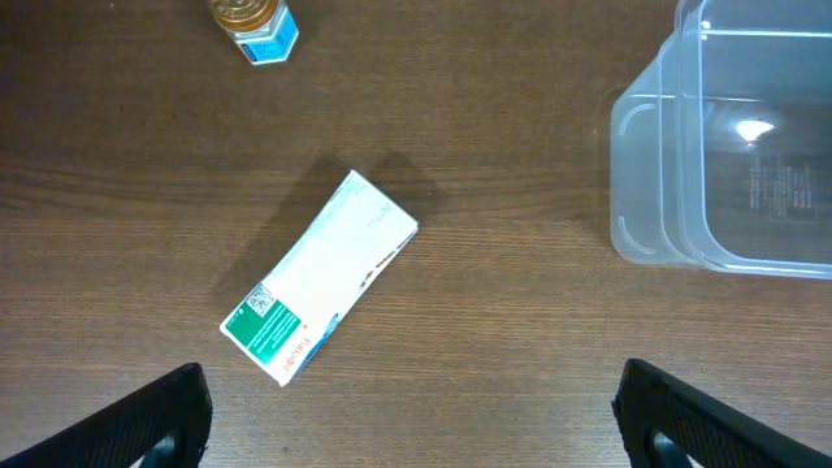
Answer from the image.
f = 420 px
In screen terms, is the small labelled jar up or down from the white-and-green box near (290,312)?
Options: down | up
-> up
In the robot's view, is the white-and-green box near (290,312) wider than 2 centimetres?
Options: No | Yes
-> Yes
Toward which side of the image, left or right, must the white-and-green box near (290,312) move to be horizontally centred?
Options: right | left
-> right
